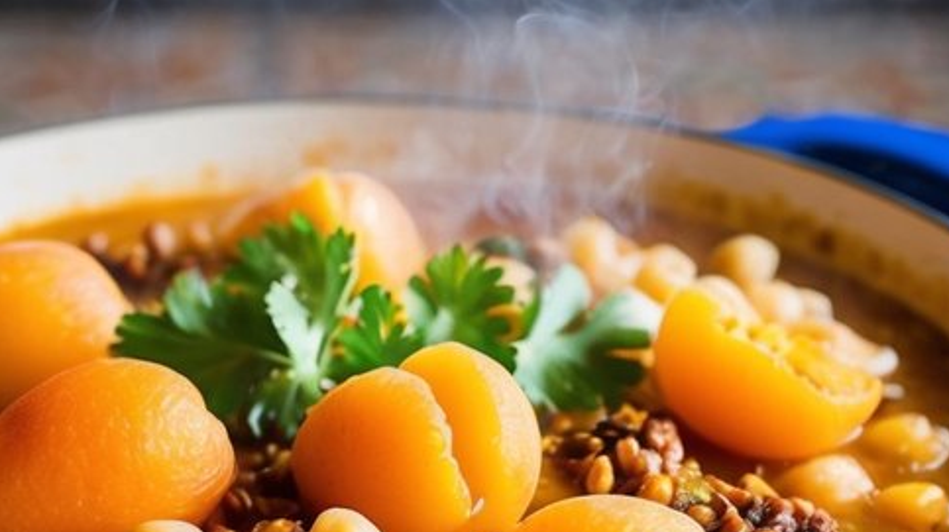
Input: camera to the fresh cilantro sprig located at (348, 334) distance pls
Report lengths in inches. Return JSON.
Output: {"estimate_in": 23.3}
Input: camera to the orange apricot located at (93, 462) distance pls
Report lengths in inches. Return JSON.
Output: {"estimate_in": 22.0}
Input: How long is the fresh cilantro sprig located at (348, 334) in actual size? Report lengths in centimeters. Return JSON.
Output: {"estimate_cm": 8.9}
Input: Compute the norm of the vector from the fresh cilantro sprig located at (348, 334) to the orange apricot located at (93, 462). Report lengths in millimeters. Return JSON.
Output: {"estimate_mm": 56}
